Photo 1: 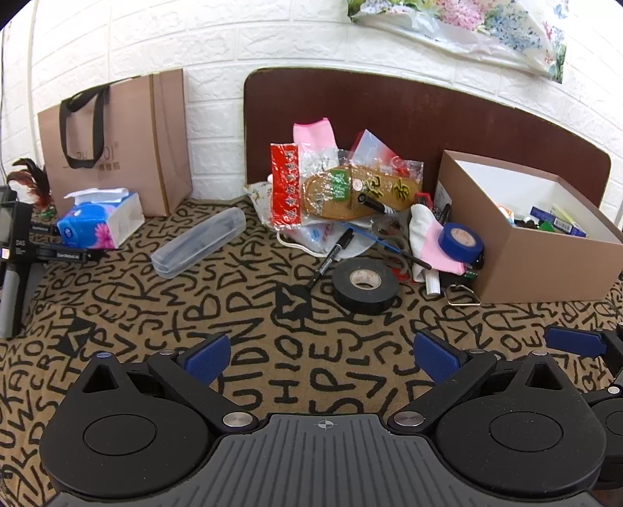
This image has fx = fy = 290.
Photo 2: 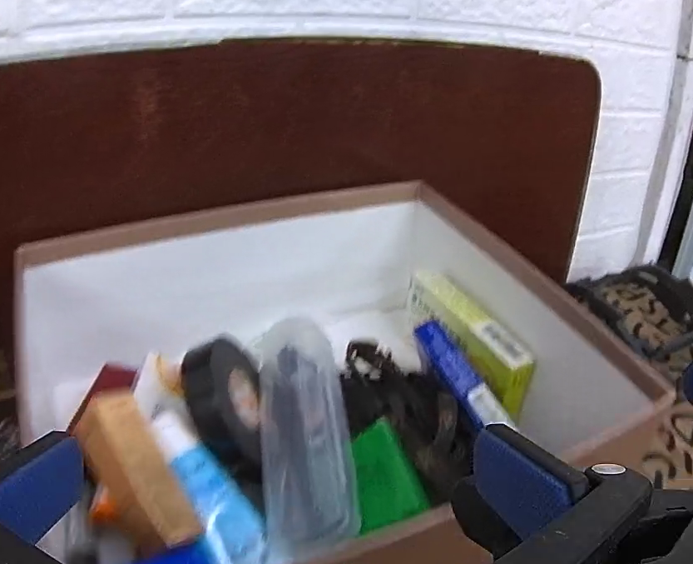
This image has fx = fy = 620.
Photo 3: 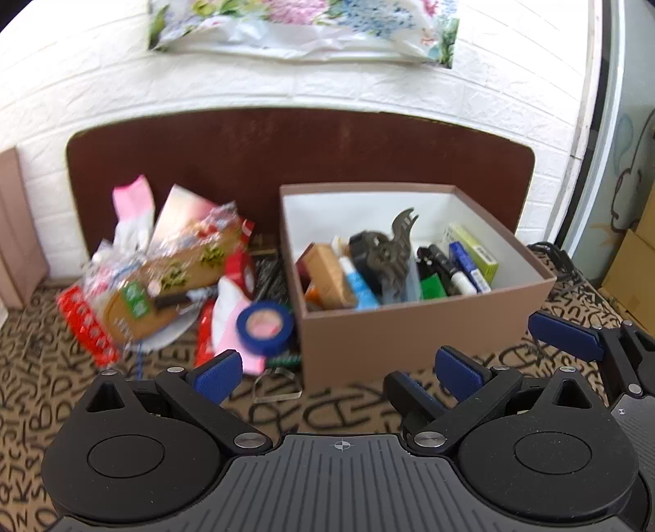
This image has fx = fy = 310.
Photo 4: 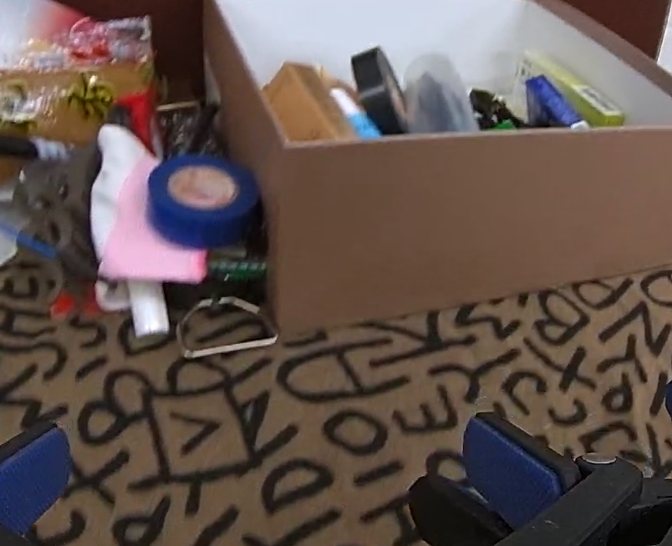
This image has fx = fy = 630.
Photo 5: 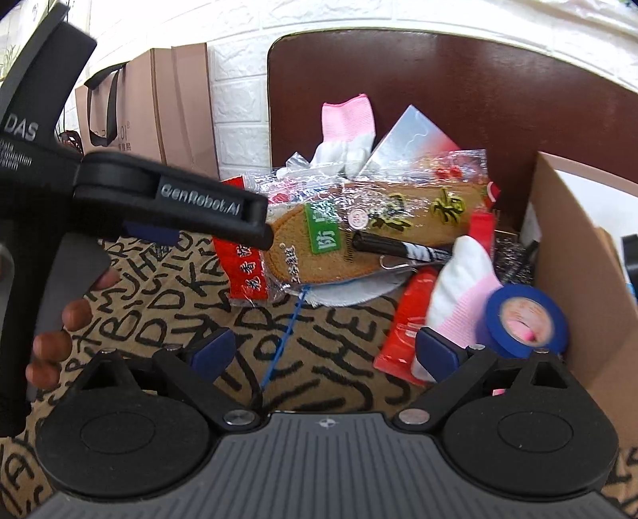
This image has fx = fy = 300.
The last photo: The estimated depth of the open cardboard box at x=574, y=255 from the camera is 14 cm.
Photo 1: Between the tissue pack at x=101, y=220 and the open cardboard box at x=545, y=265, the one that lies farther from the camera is the tissue pack.
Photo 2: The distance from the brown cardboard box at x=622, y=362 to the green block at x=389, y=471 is 14 cm.
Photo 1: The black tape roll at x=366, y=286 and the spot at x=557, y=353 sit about 26 cm from each other.
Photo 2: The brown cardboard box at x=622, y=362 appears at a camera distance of 31 cm.
